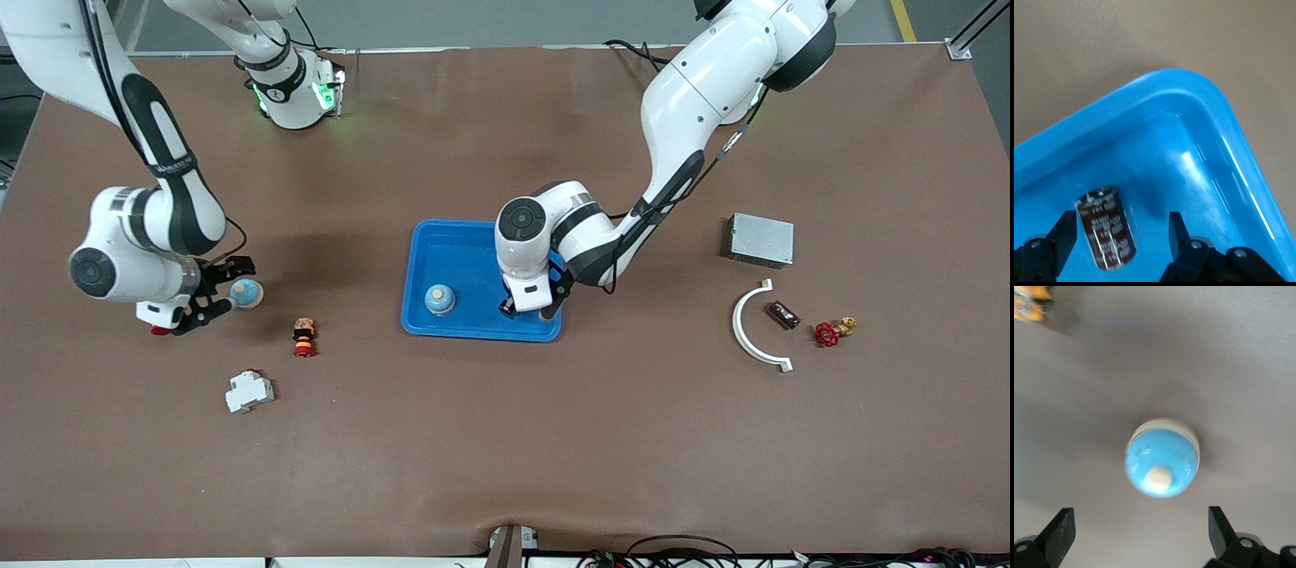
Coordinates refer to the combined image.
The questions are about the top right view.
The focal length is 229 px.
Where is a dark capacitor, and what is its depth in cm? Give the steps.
Location: (1106, 228)
Endpoints: (1093, 191), (1120, 267)
Apparent size = √((1120 − 1093)² + (267 − 191)²) = 81 px
Real size ≈ 5.0 cm
Depth = focal length × real size / apparent size = 229 × 5.0 / 81 = 14.1 cm
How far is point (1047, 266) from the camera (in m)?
0.089
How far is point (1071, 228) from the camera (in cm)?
14.5
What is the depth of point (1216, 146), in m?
0.137
